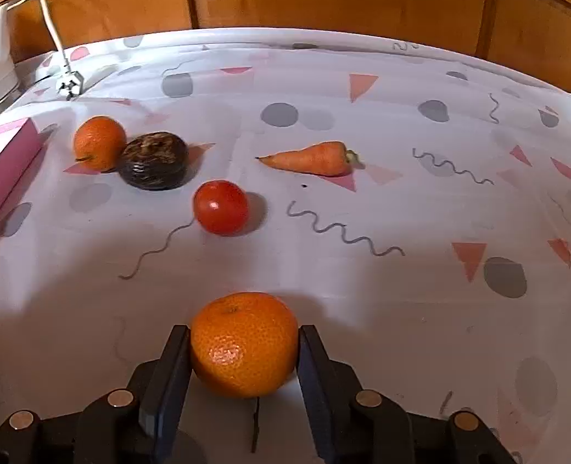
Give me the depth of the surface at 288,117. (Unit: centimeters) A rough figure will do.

26

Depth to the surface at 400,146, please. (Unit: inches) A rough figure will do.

9

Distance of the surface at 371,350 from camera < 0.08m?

No

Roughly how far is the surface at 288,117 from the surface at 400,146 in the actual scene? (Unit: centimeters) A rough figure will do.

9

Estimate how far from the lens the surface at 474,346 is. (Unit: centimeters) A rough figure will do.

13

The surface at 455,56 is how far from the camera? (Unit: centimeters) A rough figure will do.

35

